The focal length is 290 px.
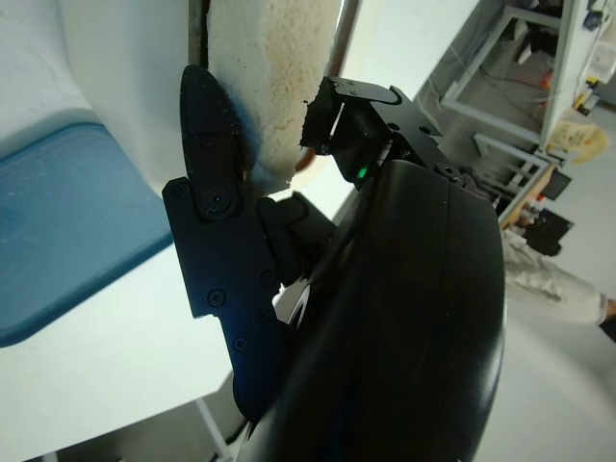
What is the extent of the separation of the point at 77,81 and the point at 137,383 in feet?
1.636

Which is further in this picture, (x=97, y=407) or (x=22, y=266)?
(x=97, y=407)

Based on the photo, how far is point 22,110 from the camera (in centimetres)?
21.4

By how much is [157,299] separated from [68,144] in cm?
24.9

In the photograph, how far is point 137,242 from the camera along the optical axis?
1.117 ft

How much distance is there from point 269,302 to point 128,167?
27.7cm

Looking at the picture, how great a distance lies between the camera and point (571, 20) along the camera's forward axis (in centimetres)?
82.8

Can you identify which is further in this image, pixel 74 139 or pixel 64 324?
pixel 64 324

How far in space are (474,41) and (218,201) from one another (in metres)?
2.684

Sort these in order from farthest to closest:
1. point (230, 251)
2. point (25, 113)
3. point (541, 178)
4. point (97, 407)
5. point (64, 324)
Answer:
point (541, 178)
point (97, 407)
point (64, 324)
point (25, 113)
point (230, 251)

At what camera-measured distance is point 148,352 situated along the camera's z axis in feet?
1.576

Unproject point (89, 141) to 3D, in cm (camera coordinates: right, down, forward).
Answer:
(-18.2, -7.4, 25.2)

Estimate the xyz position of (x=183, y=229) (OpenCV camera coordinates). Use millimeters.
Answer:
(-30, 1, 75)

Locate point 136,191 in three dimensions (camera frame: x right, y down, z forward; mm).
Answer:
(-170, -37, 304)

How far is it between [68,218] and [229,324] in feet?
0.972

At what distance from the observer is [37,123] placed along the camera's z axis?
0.225 metres

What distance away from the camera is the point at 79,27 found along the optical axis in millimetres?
170

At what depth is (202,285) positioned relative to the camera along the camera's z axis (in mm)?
72

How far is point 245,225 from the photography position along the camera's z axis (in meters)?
0.077

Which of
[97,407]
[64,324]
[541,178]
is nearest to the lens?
[64,324]

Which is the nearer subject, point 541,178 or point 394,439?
point 394,439

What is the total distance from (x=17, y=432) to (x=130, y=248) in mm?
345

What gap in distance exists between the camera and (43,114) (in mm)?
224
